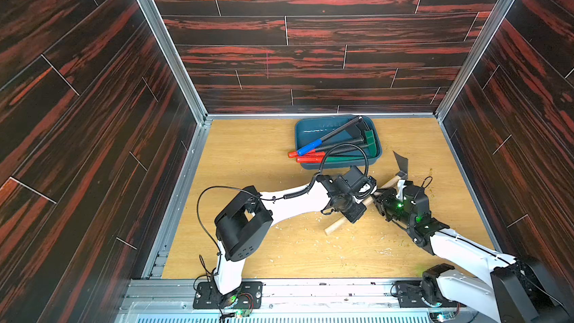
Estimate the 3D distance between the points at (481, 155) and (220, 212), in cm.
97.3
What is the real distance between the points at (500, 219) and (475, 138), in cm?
31.1
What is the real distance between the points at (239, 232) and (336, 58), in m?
0.77
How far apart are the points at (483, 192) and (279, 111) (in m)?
0.94
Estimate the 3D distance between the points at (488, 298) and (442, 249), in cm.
11.6
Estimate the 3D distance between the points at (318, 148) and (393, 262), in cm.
47.4
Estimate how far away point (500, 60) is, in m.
0.87
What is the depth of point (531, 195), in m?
0.74
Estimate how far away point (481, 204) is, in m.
0.98
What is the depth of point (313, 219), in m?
0.91
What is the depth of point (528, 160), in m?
0.76
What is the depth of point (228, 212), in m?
0.51
